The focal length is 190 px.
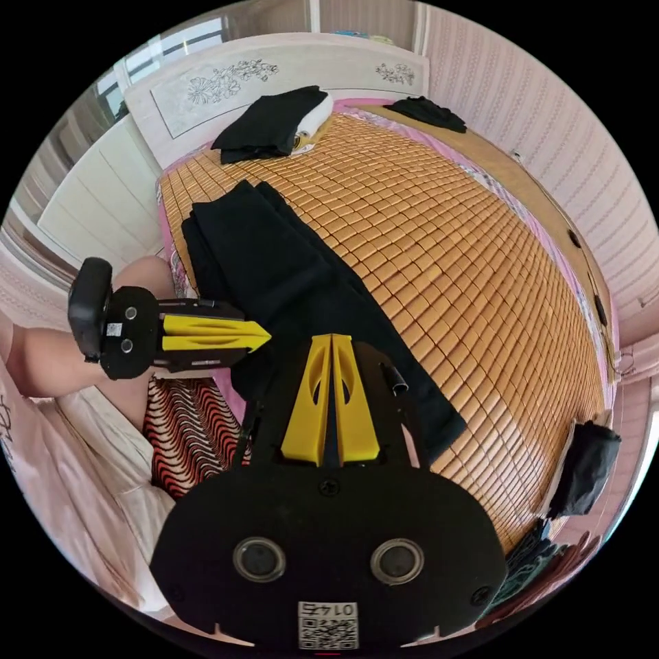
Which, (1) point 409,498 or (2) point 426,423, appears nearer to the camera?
(1) point 409,498

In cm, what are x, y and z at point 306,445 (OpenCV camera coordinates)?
(-0.9, 3.7, 6.0)

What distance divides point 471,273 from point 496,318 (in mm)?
101

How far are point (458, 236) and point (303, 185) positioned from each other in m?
0.375

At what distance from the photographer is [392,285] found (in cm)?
30.2

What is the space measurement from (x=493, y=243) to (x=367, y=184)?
34.4 centimetres

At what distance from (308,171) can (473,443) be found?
679mm

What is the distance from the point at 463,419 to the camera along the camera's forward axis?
0.801ft

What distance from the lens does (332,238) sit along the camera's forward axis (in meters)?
0.325

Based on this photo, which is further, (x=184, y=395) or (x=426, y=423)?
(x=184, y=395)

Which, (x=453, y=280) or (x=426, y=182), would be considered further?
(x=426, y=182)

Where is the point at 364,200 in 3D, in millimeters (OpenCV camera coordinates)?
(73, -299, 358)

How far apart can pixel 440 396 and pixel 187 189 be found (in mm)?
843

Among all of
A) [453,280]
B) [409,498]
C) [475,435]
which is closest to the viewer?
[409,498]

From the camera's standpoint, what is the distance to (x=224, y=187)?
0.380 meters

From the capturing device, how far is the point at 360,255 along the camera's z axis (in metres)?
0.316

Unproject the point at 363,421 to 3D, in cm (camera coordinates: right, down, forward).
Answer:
(1.2, 3.2, 6.8)

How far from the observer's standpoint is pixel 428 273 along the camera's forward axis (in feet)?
1.018

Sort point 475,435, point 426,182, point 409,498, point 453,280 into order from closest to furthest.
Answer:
1. point 409,498
2. point 475,435
3. point 453,280
4. point 426,182

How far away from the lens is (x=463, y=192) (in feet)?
1.284

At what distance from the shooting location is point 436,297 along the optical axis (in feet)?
0.980

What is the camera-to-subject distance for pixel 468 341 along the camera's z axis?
0.278 meters

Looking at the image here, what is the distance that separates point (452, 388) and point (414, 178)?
0.531m
